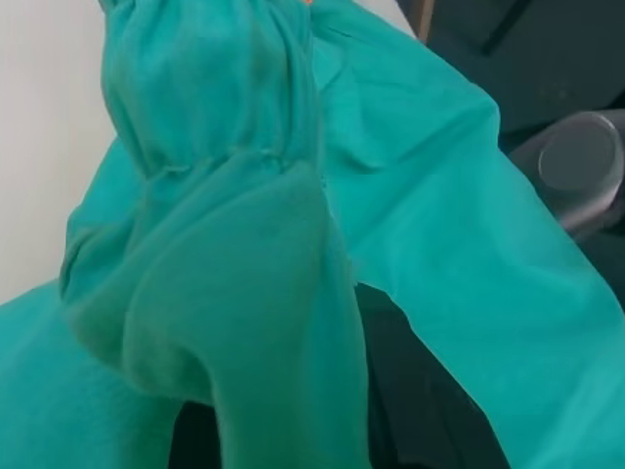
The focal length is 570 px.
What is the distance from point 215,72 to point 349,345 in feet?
0.125

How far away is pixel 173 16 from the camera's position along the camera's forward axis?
77 millimetres

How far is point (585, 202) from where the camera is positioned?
0.430 meters

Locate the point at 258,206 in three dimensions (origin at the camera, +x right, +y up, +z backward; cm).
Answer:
(-0.6, 0.3, -6.6)

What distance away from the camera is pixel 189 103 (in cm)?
7.1

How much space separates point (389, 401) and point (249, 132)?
0.120 ft

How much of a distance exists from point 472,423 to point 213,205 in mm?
39

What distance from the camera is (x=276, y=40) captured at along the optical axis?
0.255ft

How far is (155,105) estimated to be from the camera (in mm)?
70

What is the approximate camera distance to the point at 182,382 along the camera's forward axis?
0.206 feet

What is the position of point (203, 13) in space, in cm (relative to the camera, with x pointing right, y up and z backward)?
(-1.5, 3.0, -7.5)

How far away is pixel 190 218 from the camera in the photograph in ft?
0.210

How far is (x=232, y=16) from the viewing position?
0.245ft

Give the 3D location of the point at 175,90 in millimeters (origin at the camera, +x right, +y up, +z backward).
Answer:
(-18, 18, -71)

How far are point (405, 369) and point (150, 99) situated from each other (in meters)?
0.046

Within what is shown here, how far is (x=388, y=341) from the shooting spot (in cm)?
7.1

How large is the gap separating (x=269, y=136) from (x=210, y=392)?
3.3 cm
